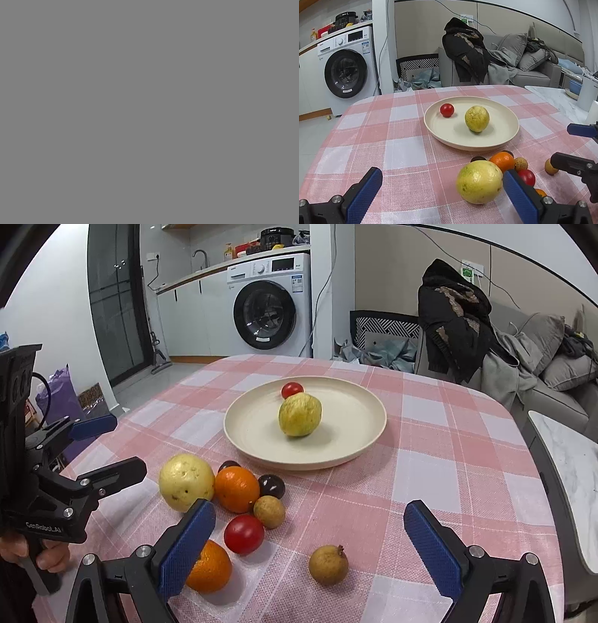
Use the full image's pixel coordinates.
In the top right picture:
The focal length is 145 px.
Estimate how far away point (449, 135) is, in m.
0.307
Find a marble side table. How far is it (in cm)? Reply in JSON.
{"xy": [563, 102], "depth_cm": 75.1}
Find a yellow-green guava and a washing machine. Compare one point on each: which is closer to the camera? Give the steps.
Yellow-green guava: pixel (477, 118), depth ≈ 29.3 cm
Washing machine: pixel (349, 73), depth ≈ 124.5 cm
Comparison: 29.3 < 124.5
Closer: yellow-green guava
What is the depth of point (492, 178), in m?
0.158
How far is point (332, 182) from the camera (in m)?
0.194
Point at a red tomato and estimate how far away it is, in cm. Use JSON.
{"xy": [446, 110], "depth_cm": 36.1}
